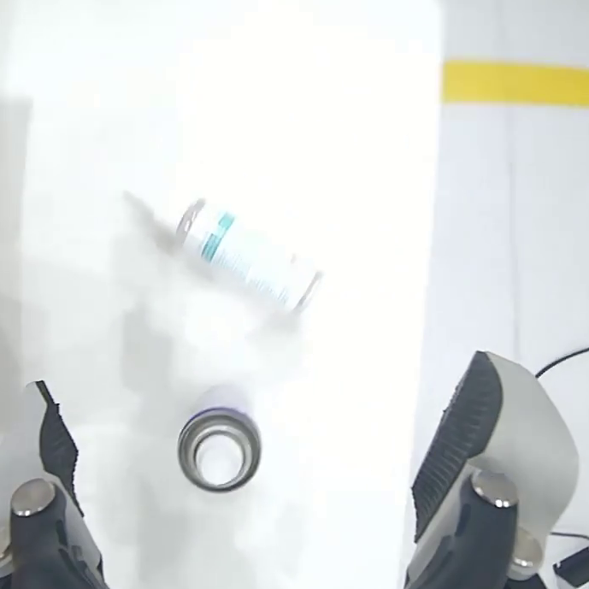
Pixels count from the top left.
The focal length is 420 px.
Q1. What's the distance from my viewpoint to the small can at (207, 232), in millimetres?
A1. 255 mm

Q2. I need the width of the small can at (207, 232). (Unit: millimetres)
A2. 30 mm

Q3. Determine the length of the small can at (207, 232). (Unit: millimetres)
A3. 93 mm

